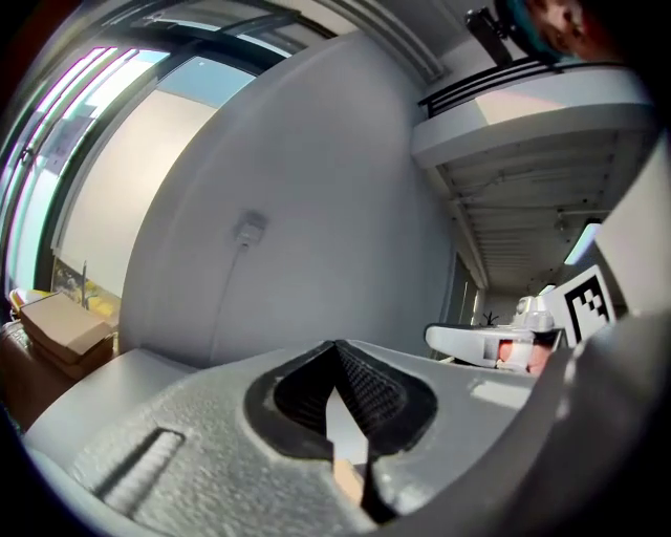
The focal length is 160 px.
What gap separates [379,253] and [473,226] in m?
2.20

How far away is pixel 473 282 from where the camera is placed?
10.631 ft

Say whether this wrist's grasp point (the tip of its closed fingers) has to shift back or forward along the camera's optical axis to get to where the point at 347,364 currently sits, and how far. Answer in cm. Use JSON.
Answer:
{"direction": "back", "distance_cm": 2.0}

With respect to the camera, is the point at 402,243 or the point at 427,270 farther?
the point at 427,270

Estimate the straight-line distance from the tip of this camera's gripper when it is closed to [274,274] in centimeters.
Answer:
52.3

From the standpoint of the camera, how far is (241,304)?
507mm

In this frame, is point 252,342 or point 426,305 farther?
point 426,305

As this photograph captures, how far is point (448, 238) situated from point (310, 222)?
5.557ft

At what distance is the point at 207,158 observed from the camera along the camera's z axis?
41.7cm

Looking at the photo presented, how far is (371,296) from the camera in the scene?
2.811 ft

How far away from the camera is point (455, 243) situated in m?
1.71

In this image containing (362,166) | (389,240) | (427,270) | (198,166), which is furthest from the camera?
(427,270)

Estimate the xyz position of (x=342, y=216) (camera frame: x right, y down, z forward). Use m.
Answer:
(0.039, -0.230, 0.744)

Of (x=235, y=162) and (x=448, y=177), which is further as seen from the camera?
(x=448, y=177)

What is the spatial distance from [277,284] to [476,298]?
17.785ft

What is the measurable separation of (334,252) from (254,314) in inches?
16.80

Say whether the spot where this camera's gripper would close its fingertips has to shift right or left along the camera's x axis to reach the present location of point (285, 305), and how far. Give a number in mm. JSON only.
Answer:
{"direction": "left", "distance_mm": 198}

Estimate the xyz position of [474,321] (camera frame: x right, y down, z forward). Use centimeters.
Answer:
(407.2, 166.5, 356.1)

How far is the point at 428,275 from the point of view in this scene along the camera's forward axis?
4.142 ft

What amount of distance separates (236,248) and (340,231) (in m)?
0.45

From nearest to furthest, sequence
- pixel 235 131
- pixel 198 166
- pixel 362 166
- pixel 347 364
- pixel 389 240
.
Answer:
pixel 347 364
pixel 198 166
pixel 235 131
pixel 362 166
pixel 389 240

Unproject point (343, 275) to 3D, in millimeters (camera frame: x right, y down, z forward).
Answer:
(44, 53, 748)

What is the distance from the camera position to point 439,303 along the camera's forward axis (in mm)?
1471

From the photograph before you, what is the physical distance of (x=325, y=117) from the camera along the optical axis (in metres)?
0.67

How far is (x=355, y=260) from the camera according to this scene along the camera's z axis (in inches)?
31.16

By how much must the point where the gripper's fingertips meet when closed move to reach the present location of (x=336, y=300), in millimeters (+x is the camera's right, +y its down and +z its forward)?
(1, 115, 614)

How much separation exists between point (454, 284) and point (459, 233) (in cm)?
90.5
